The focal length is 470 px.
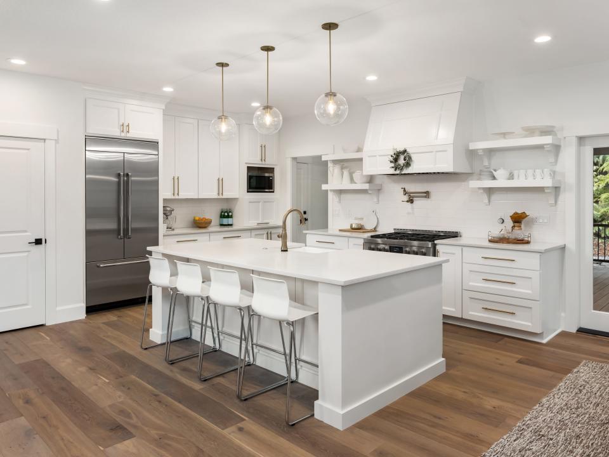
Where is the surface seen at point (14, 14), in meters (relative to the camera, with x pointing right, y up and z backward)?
(-2.03, 1.50, -3.27)

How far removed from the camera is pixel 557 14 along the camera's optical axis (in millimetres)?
3277

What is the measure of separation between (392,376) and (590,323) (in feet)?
8.99

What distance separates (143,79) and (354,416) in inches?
160

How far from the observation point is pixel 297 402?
3111 mm

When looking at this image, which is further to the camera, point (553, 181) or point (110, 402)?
point (553, 181)

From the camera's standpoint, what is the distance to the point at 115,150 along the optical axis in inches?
214

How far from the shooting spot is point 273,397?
10.4ft

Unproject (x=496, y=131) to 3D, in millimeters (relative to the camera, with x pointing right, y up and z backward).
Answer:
(2092, 1055, -5082)

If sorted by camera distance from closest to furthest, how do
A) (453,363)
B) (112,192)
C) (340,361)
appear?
1. (340,361)
2. (453,363)
3. (112,192)

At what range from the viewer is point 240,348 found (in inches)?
127

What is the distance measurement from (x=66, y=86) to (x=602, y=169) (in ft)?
18.3

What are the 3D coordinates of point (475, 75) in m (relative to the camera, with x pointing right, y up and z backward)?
(1.79, 1.60, -4.89)

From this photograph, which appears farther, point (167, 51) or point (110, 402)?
point (167, 51)

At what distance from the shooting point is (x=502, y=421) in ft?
9.29

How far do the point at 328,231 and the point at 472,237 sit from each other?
184 cm

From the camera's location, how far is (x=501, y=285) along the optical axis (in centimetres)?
452

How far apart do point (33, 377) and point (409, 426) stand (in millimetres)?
2773

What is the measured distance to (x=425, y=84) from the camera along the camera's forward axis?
5.16m

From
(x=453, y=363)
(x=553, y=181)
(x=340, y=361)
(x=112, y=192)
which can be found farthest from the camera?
(x=112, y=192)

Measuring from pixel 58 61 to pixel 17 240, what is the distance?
1839 millimetres

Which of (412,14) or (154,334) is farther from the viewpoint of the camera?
(154,334)

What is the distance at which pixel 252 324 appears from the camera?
3.78m
